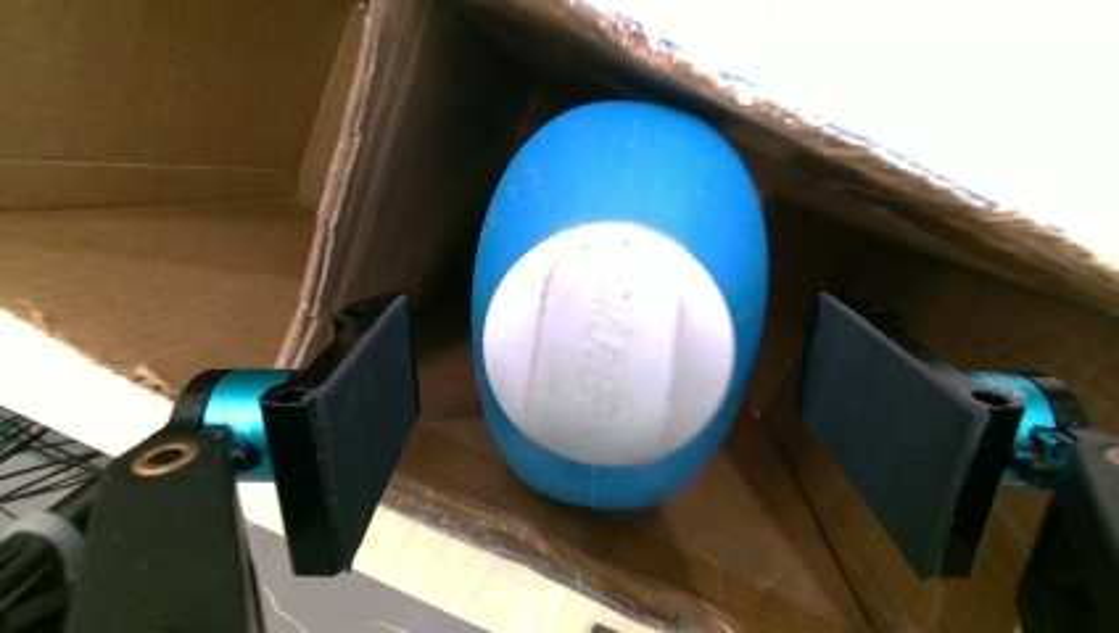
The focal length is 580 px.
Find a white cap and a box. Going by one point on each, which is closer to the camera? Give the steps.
White cap: at (608, 331), depth ≈ 9.5 cm
Box: at (257, 149), depth ≈ 23.6 cm
Depths: 9.5 < 23.6
Answer: white cap
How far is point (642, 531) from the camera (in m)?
0.14
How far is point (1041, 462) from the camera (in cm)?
6.9
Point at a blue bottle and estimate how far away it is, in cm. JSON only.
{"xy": [624, 262], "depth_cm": 9.2}
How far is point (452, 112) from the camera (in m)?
0.15
